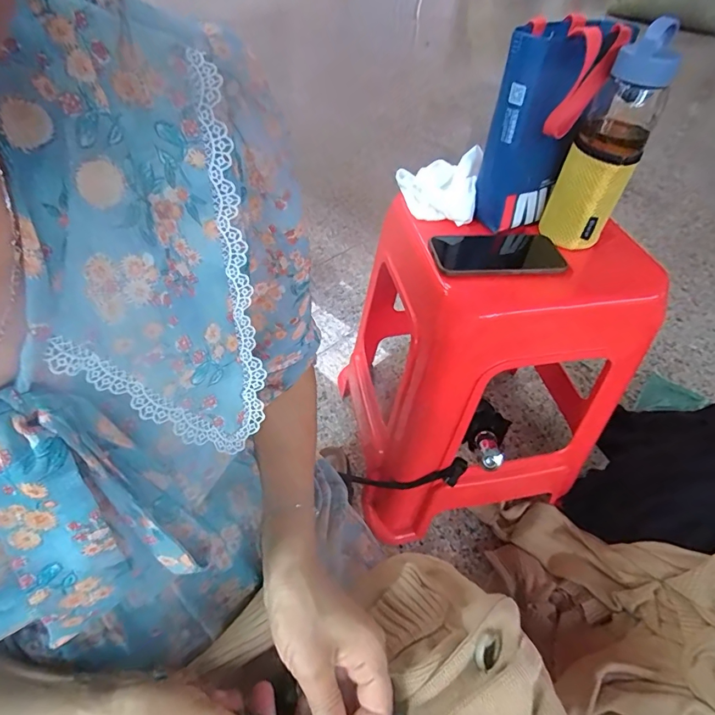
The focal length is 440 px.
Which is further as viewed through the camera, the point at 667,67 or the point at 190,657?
the point at 667,67

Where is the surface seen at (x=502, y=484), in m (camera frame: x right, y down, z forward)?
(0.238, 0.207, 0.718)

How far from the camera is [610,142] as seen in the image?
474mm

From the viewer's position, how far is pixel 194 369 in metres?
0.236

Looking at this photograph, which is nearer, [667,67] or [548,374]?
[667,67]

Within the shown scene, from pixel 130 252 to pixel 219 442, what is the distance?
0.389 ft

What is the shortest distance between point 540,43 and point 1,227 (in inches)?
19.16

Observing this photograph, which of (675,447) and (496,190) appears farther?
(675,447)

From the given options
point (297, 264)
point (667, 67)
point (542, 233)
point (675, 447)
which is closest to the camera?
point (297, 264)

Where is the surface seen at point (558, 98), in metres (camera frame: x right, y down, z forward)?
(0.207, -0.268, 0.453)

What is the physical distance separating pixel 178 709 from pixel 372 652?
0.120m

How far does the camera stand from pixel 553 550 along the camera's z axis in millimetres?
750

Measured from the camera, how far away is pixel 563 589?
0.696 meters

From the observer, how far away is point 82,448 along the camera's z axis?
0.628 feet

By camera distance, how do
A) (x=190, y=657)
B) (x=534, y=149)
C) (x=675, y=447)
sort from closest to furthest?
(x=190, y=657), (x=534, y=149), (x=675, y=447)

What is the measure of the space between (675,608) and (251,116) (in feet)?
2.671

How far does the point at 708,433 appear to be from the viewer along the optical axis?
81.7 centimetres

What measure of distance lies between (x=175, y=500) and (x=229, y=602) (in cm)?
15.5

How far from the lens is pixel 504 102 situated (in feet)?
1.576

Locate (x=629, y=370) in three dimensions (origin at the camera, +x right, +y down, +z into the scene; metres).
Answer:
(0.368, 0.018, 0.594)

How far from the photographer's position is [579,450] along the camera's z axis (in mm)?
702

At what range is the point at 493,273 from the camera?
1.694 ft

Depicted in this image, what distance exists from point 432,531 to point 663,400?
63.6 cm
